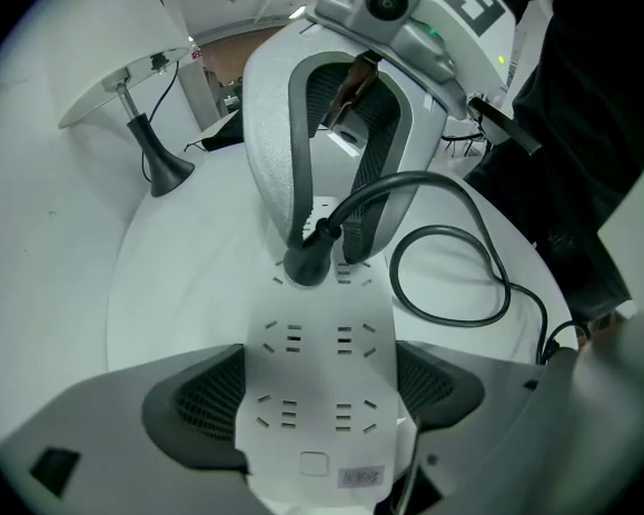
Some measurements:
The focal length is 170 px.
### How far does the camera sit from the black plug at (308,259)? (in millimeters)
90 millimeters.

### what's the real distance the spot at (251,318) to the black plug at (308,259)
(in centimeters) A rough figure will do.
4 centimeters.

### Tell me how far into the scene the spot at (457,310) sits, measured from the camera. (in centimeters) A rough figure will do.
12 centimeters.

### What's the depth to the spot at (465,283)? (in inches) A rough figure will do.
5 inches.

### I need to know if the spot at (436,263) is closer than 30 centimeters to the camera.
Yes.

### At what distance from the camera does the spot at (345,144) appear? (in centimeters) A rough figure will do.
26 centimeters.

